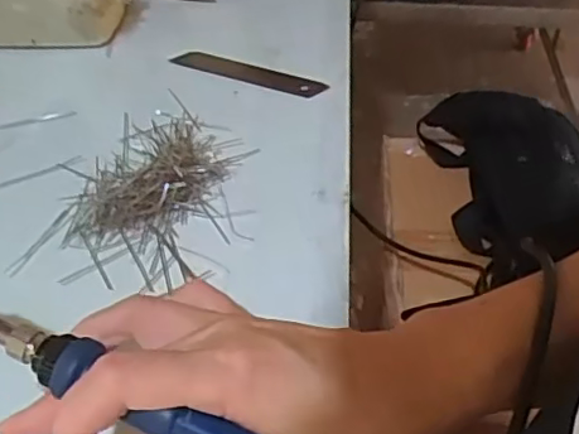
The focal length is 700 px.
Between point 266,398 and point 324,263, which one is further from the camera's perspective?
point 324,263

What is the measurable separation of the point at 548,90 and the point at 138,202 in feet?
5.435

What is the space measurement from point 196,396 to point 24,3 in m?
0.337

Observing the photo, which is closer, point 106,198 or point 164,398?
point 164,398

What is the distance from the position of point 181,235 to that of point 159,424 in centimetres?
13.5

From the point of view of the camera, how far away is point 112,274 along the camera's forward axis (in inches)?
13.42

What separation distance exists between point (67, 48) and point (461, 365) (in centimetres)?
35.1

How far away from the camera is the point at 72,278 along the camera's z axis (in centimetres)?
33.9

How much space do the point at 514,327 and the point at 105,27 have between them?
0.345 m

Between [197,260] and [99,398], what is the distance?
12.8 cm

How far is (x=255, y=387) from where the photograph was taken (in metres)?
0.233

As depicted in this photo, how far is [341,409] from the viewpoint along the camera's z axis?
0.236m

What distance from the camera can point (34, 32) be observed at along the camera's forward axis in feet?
1.559

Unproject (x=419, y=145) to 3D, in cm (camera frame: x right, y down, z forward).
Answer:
(14.4, -7.9, 77.3)

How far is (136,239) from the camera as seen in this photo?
0.355 metres

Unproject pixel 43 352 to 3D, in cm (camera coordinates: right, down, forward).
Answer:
(-8.8, 4.9, 25.3)

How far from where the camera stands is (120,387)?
0.226 meters

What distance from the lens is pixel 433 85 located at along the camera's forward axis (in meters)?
1.797

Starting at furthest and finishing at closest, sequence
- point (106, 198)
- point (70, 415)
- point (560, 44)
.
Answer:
point (560, 44)
point (106, 198)
point (70, 415)

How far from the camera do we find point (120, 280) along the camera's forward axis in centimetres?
33.8

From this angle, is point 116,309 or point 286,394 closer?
point 286,394

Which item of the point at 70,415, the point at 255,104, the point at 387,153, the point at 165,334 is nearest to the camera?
the point at 70,415

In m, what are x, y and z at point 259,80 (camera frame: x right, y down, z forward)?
(-0.019, -0.088, 0.451)
